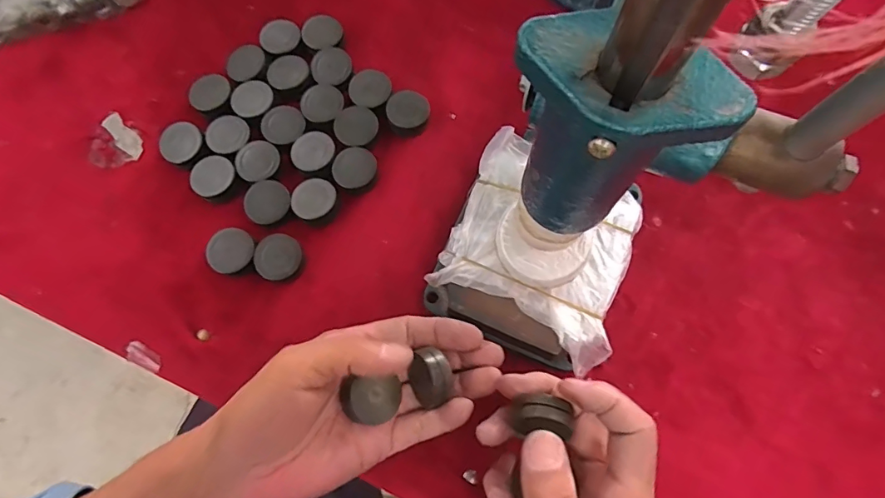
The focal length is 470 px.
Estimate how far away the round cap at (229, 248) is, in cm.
33.0
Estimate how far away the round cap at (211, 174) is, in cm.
34.7
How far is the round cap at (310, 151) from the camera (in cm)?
34.9
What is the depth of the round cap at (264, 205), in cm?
33.9
